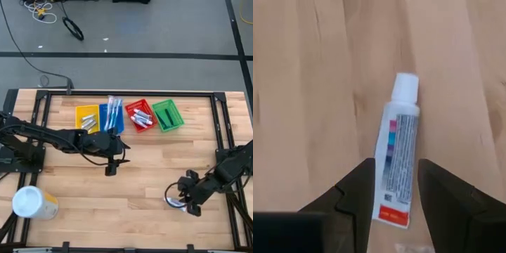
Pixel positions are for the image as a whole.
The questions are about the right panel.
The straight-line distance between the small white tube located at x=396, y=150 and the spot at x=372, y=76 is 6 centimetres.
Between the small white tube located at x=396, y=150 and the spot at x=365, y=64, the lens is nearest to the small white tube located at x=396, y=150.
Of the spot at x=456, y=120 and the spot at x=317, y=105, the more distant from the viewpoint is the spot at x=317, y=105.
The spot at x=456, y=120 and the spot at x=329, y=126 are 9 centimetres apart.
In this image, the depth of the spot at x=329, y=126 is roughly 18 centimetres.
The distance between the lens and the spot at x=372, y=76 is 17 centimetres.
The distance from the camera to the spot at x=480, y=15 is 15 centimetres.
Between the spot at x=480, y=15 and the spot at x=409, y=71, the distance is 6 centimetres.
